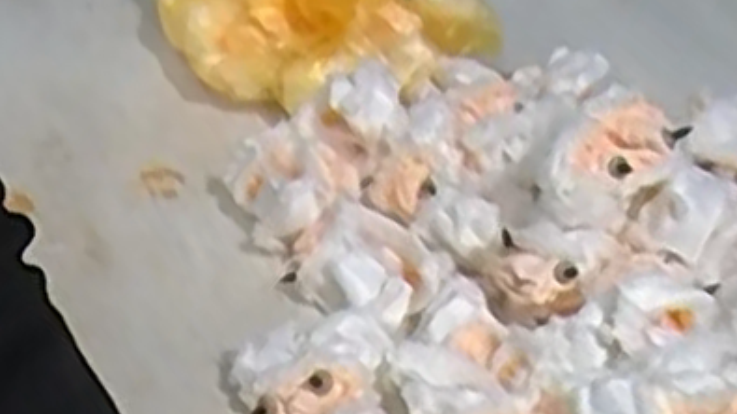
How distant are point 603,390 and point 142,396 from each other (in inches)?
6.47

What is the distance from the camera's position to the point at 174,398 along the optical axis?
45.2 centimetres

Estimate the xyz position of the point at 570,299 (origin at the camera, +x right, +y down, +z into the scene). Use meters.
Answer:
(0.075, 0.034, 0.466)

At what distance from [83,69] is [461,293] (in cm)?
24.3

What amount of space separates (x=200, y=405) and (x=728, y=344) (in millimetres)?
188

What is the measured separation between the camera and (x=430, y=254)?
0.493 meters

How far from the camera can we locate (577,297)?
1.515 feet

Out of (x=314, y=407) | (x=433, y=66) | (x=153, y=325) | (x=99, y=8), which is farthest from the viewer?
(x=99, y=8)

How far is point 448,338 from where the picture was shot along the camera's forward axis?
45.8 cm

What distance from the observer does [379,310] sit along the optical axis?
47.2cm

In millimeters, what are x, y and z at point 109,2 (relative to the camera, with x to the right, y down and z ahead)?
(-140, -111, 656)

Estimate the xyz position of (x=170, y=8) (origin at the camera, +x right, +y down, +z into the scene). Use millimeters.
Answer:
(-97, -98, 597)

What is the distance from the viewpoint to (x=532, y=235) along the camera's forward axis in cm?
47.5

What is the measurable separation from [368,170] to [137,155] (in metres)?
0.107

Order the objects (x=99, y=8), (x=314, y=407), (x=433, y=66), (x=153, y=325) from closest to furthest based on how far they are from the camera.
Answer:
(x=314, y=407) → (x=153, y=325) → (x=433, y=66) → (x=99, y=8)

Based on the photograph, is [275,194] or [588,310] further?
[275,194]

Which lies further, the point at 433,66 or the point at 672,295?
the point at 433,66

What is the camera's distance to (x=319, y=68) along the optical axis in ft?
1.859

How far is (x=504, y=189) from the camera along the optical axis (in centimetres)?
52.5

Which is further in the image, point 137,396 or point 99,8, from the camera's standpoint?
point 99,8

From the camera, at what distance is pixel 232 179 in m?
0.531

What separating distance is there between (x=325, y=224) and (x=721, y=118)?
178mm

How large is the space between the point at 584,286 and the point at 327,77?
162 mm
